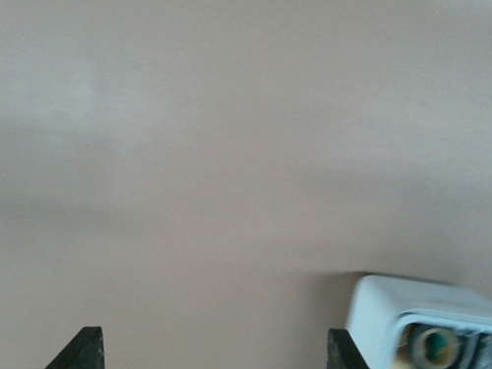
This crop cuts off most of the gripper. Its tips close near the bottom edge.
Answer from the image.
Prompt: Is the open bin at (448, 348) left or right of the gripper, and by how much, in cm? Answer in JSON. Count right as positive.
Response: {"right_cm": 20.9}

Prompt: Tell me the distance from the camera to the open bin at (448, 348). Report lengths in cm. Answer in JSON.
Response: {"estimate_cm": 36.0}

